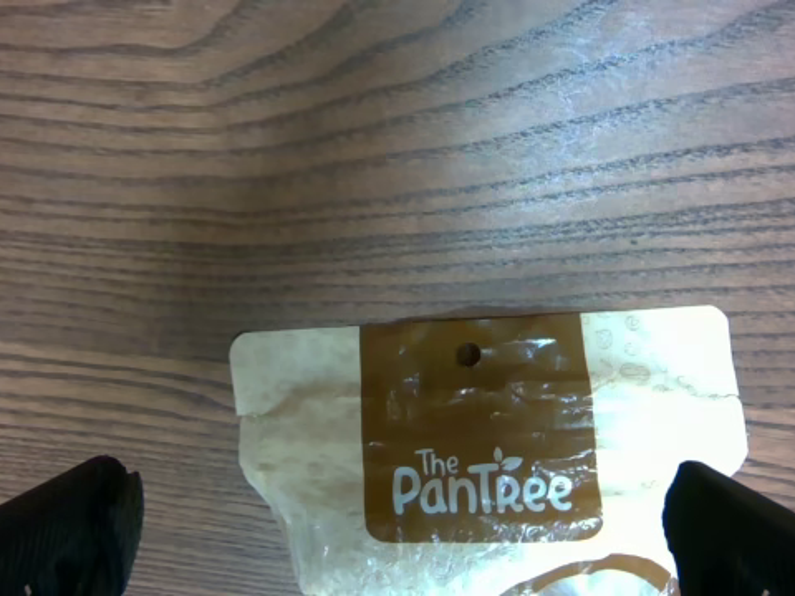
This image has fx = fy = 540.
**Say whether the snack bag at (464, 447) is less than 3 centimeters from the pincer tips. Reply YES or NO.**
NO.

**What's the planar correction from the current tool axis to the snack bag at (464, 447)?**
2.4 centimeters right, then 3.8 centimeters down.

